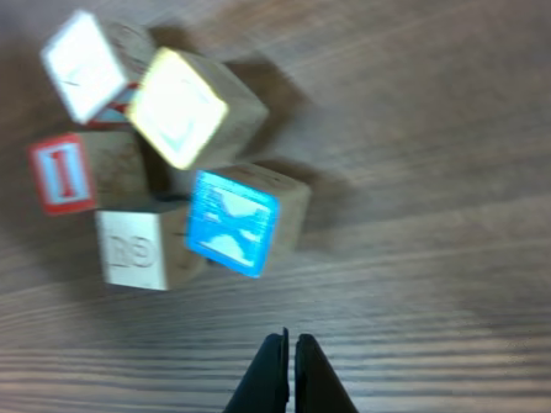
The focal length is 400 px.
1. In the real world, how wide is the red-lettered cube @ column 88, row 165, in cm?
2.9 cm
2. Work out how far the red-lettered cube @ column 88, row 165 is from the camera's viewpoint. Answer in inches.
6.0 in
